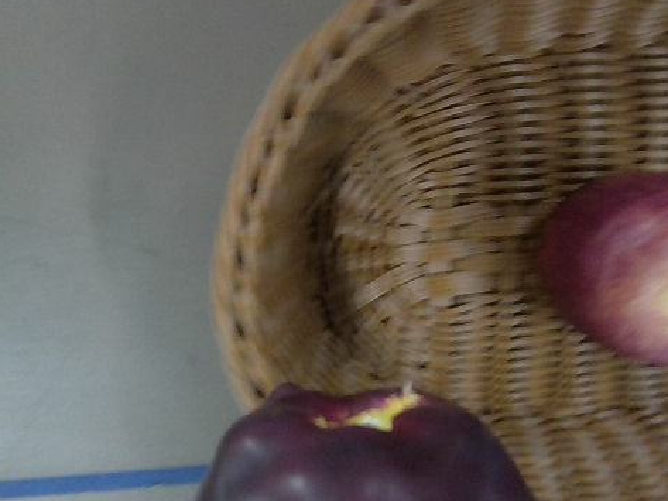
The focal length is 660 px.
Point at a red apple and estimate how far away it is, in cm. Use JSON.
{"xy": [653, 256], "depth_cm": 23.2}
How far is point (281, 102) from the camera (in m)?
0.220
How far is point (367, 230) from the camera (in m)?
0.288
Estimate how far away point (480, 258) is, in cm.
29.2
